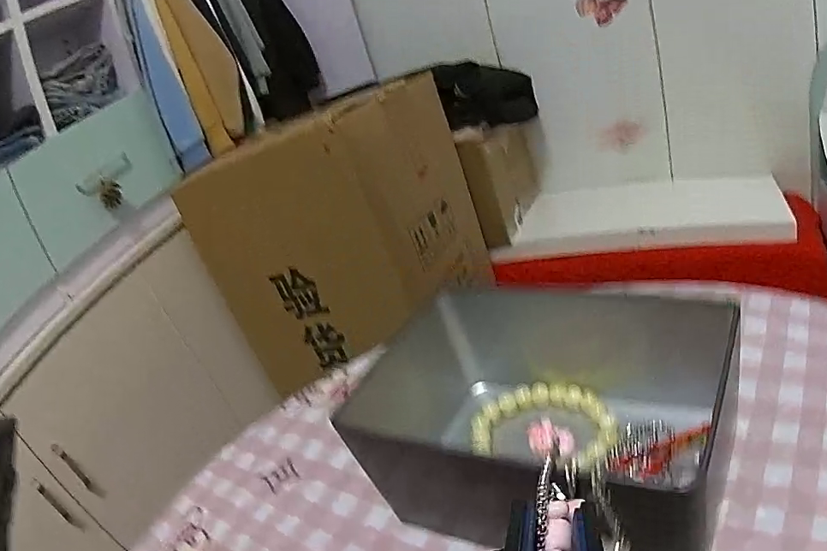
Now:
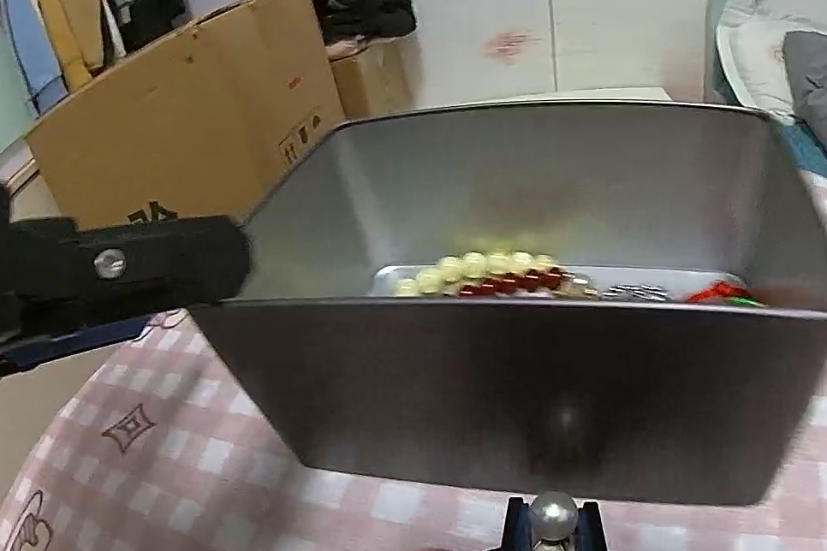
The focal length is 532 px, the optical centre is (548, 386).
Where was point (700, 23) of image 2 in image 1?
[805, 109]
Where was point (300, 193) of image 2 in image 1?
[412, 340]
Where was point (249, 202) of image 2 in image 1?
[381, 279]
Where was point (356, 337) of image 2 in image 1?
[434, 455]
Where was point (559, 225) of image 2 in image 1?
[593, 368]
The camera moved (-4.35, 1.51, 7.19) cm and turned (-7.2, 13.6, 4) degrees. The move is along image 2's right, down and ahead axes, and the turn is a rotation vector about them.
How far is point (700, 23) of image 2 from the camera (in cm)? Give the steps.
Same point in image 1: (805, 109)
Lens distortion: too large to triangulate
Depth ≈ 102.0 cm
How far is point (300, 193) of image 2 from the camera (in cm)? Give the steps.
Same point in image 1: (412, 340)
Lens distortion: too large to triangulate
Depth ≈ 14.1 cm
